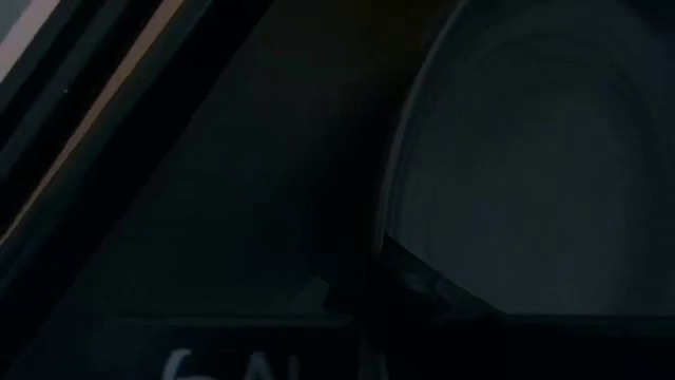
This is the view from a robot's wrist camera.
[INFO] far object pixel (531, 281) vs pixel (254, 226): pixel (531, 281)
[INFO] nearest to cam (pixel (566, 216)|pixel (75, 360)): pixel (75, 360)
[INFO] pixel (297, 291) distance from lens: 14.0 centimetres
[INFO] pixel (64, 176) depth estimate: 11.1 centimetres
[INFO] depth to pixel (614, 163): 16.7 centimetres
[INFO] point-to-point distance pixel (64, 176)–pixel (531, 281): 19.1 centimetres
